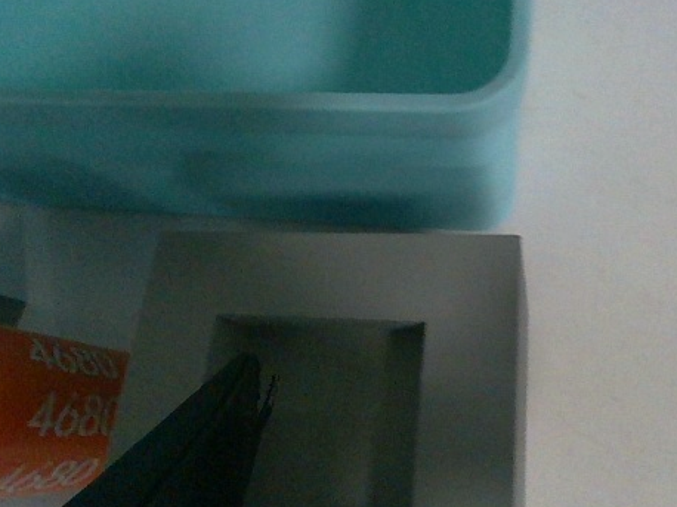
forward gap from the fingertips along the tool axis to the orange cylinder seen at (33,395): 3.3 cm
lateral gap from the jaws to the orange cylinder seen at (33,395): 11.1 cm left
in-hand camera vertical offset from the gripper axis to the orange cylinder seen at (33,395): 4.4 cm down
